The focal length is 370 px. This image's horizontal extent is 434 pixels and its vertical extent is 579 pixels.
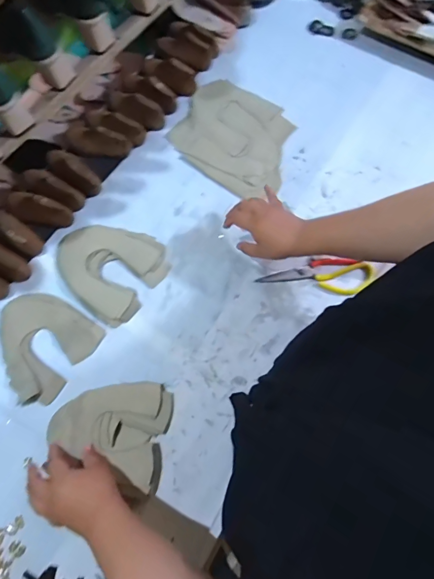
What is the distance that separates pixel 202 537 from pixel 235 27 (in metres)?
0.999

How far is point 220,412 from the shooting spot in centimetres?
62.1

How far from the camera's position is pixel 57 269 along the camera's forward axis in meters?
0.692

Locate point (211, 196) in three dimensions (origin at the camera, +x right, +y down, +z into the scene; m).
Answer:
(-0.010, -0.186, 0.743)

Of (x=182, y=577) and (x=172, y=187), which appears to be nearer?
(x=182, y=577)

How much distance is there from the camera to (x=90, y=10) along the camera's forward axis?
64.6 cm

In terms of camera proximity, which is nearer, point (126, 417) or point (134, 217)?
point (126, 417)

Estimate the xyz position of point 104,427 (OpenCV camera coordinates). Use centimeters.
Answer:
(-18.0, 22.1, 59.7)

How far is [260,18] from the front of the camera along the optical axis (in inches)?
33.07

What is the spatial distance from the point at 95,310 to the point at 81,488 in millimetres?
281

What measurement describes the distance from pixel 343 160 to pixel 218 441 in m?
0.593

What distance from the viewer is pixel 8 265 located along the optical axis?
26.17 inches

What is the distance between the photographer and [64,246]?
2.314ft

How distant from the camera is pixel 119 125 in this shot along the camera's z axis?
0.729 m

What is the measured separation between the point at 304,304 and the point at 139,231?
1.117ft

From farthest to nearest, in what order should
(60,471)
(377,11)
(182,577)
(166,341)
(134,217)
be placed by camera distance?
1. (377,11)
2. (134,217)
3. (166,341)
4. (60,471)
5. (182,577)

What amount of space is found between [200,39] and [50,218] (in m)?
0.491

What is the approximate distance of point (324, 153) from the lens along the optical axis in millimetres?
765

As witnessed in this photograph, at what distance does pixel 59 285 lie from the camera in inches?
26.78

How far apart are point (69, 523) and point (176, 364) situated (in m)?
0.267

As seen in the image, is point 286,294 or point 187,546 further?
point 286,294

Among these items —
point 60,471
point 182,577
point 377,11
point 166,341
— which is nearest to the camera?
point 182,577

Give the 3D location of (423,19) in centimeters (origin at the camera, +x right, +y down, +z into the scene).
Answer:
(43.8, -57.2, 78.9)
